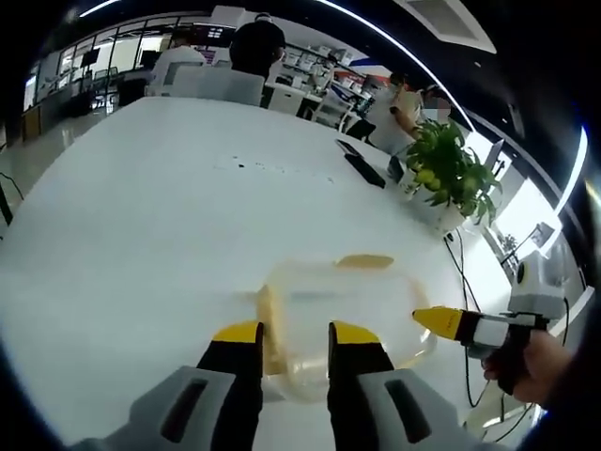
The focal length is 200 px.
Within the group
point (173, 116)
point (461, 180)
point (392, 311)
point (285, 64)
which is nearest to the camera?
point (392, 311)

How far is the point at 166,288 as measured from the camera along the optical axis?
0.525ft

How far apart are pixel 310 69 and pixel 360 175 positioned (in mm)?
4779

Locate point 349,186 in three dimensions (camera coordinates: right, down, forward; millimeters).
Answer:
(129, -115, 468)

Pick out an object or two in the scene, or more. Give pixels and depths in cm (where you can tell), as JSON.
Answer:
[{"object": "clear container", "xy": [343, 314]}, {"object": "white worktop", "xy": [141, 236], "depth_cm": 18.1}]

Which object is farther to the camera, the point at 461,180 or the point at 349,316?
the point at 461,180

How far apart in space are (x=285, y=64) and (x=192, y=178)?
16.667 feet

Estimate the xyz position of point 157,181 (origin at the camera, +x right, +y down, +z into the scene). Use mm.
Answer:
(-218, -80, 245)

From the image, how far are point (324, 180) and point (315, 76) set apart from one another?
4262 mm

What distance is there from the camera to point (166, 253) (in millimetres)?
185

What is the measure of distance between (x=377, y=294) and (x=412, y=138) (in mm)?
1262

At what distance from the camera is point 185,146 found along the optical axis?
0.338m

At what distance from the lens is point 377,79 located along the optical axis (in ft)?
9.414

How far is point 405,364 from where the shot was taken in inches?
7.53

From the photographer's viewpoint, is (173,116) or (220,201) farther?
(173,116)

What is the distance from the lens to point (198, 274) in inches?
7.33

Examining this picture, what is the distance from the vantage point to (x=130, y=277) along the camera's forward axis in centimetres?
14.6

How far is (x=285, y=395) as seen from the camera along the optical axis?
13.4 centimetres
